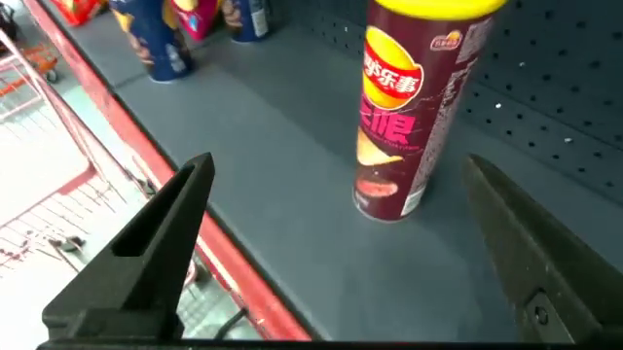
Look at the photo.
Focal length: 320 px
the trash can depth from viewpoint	no trash can in view
lens-to-point at 61,86 distance	214.7 cm
d(the point at 91,120, the point at 135,227)	225.6 cm
